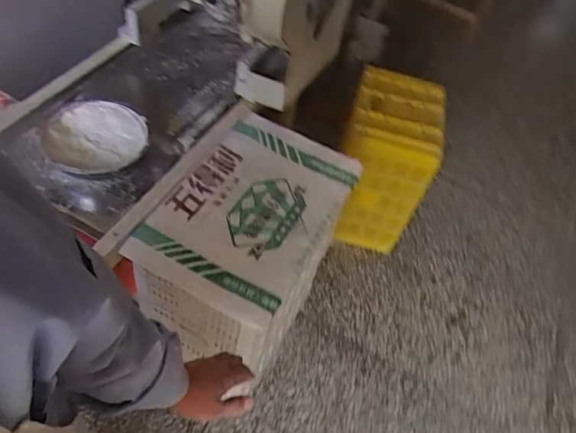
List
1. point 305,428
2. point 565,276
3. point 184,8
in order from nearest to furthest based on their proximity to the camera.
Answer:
point 184,8 → point 305,428 → point 565,276

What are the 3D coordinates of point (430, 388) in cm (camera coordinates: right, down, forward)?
(45.5, 54.7, 156.8)

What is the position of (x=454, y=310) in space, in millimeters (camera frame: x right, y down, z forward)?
(607, 340, 1786)

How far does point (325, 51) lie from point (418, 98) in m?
0.441

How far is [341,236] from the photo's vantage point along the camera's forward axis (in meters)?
1.816

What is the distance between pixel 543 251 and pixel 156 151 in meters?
1.618

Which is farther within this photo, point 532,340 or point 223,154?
point 532,340

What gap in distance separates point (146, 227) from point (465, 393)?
116.4 centimetres

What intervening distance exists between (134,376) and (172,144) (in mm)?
812

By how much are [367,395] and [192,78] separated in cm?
107.0

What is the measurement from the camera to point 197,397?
0.614 m

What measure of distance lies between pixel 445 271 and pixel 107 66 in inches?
53.86

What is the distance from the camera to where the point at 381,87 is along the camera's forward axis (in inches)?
62.15

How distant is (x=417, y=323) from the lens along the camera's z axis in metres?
1.704

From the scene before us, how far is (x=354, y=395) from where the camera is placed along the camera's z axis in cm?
151.4

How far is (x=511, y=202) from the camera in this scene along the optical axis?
208.1 cm

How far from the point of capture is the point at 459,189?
204.5 centimetres

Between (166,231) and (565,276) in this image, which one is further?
(565,276)

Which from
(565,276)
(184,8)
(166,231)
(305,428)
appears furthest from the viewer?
(565,276)

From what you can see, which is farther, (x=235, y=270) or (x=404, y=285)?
(x=404, y=285)

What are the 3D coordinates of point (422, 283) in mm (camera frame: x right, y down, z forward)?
(498, 248, 1825)

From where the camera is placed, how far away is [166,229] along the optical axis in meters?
1.025

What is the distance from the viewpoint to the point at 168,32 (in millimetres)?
1332
